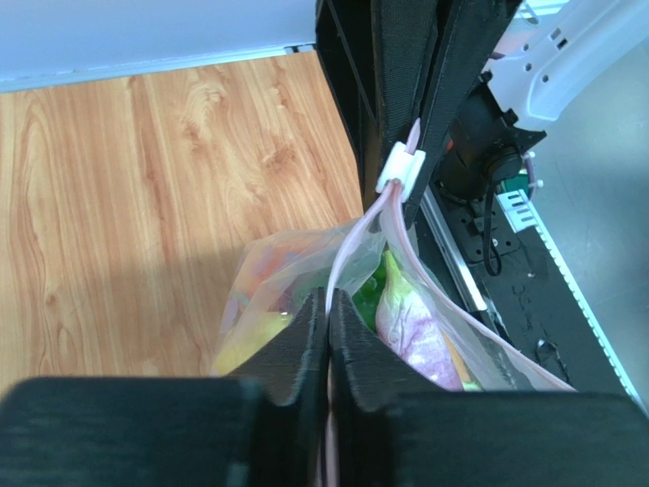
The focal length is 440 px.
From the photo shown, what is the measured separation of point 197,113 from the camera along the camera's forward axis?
20.80 inches

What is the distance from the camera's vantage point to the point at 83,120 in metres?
0.50

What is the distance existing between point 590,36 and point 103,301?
0.47 m

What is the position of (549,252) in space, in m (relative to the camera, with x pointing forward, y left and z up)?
(0.508, -0.264, -0.011)

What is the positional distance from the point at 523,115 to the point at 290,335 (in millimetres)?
354

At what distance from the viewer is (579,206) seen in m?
0.55

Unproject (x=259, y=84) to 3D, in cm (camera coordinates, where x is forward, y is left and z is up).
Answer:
(56.0, 8.3, 20.1)

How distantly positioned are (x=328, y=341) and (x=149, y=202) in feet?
1.39

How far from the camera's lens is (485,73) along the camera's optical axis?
396 millimetres

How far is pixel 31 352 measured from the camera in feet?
1.30

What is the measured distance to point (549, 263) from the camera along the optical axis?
50.3 centimetres

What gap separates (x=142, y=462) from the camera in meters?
0.03

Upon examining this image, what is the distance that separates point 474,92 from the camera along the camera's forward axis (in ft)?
1.32

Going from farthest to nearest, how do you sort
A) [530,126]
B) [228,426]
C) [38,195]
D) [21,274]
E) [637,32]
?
[38,195]
[21,274]
[530,126]
[637,32]
[228,426]

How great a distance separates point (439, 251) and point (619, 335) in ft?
0.72

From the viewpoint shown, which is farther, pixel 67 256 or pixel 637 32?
pixel 67 256

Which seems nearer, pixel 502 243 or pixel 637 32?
pixel 637 32
